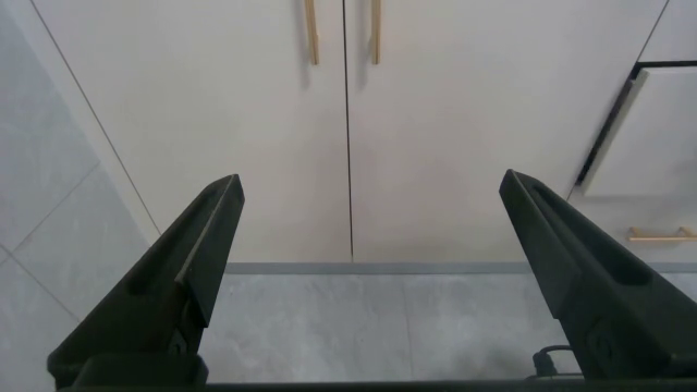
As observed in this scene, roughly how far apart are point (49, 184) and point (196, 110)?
0.756 feet

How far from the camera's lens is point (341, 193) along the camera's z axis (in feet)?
2.019

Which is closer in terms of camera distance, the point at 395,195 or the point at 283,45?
the point at 283,45

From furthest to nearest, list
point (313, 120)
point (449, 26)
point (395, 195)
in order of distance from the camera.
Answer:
point (395, 195) → point (313, 120) → point (449, 26)

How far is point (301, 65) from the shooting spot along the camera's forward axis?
469mm

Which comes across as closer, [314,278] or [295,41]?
[295,41]

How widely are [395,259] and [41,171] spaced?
2.001 ft

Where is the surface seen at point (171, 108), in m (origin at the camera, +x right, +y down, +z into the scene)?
(-0.254, -0.143, 0.515)

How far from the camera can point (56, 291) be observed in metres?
0.508

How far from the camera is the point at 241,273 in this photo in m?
0.849

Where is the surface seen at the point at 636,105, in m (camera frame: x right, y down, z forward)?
(0.406, -0.139, 0.471)

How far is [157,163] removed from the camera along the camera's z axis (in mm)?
581

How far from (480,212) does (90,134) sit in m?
0.668

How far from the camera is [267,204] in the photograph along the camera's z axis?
63.6 centimetres

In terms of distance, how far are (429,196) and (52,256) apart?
589 mm

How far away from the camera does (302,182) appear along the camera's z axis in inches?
23.71

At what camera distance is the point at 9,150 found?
1.441ft

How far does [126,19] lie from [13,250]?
332 millimetres

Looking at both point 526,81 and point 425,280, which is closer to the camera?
point 526,81

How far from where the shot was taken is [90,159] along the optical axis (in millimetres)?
561

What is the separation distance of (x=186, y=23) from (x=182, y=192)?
0.290 metres

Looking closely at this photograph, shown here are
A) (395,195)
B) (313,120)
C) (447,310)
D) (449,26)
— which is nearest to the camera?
(449,26)

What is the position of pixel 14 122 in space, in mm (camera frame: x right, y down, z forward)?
(-423, -107, 444)
